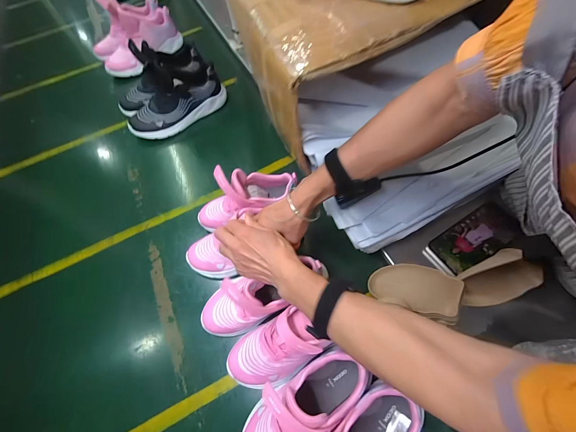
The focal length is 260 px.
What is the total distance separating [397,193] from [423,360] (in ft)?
0.93

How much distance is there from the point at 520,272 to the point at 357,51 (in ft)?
1.32

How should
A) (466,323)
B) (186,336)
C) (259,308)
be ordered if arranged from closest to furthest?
(259,308) < (466,323) < (186,336)

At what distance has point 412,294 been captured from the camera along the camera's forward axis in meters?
0.40

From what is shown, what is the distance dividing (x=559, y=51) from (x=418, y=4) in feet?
0.66

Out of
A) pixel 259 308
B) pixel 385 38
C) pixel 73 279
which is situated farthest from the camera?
pixel 73 279

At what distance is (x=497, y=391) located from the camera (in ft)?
0.59

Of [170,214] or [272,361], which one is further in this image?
[170,214]

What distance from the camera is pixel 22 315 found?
57.2 cm

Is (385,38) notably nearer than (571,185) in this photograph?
No

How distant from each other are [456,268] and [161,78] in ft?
2.34

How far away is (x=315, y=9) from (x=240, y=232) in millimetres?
301

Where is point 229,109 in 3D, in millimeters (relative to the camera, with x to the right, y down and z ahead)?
(-156, -284, 706)

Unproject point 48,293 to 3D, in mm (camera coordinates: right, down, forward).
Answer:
(-551, 177, 608)

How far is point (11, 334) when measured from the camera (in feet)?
1.82

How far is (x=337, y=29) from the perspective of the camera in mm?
313

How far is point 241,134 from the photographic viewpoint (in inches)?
28.35

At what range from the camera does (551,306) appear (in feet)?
1.29

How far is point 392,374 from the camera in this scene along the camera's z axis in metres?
0.22

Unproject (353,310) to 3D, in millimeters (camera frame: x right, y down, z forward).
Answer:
(65, 94, 263)

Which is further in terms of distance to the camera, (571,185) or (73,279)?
(73,279)

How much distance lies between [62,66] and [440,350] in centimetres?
137.2

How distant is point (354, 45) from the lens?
11.87 inches
